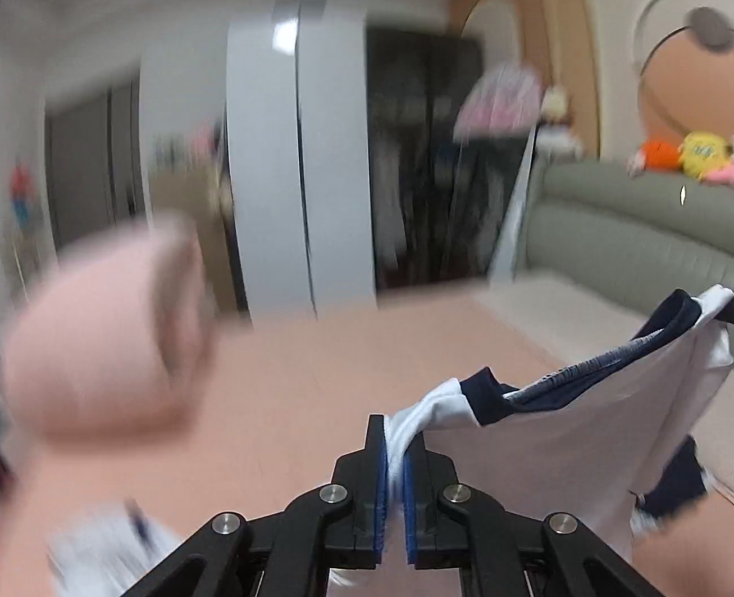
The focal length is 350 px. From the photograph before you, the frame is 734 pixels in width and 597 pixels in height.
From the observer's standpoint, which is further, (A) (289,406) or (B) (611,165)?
(B) (611,165)

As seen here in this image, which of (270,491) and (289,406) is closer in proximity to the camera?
(270,491)

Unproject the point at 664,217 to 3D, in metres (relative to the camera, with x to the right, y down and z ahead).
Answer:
(0.960, -0.302, 0.805)

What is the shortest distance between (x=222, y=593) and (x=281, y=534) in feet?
0.067

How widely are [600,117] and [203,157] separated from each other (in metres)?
2.040

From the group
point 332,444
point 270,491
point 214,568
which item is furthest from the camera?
point 332,444

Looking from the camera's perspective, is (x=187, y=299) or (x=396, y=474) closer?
(x=396, y=474)

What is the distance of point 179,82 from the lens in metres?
1.598

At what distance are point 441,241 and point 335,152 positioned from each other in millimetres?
868

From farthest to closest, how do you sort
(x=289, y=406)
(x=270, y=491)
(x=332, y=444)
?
(x=289, y=406) > (x=332, y=444) > (x=270, y=491)

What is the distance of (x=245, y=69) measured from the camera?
1496 millimetres

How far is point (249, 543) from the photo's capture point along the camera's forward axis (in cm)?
6.3

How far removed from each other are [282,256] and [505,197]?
1.496m

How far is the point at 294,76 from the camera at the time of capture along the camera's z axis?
5.190 ft

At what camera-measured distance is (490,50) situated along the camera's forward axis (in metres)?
1.665

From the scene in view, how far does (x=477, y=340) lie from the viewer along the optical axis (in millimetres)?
1034

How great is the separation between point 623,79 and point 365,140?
136.7cm

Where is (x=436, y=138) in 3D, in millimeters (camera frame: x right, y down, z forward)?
(406, -992, 1946)

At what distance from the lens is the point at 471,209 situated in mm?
2142

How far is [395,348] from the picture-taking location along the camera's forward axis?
1024 mm

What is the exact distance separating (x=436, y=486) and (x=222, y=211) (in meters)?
1.887

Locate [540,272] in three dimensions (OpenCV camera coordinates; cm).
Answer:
(74.9, -12.8, 137.6)

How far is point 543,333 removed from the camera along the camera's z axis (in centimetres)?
97.6
